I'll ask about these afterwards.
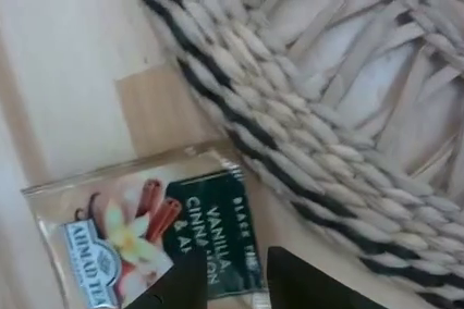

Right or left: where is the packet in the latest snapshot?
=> left
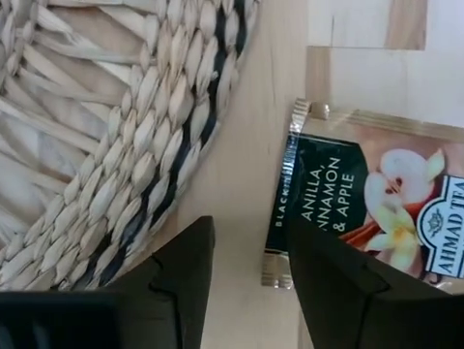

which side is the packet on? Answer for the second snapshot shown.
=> right
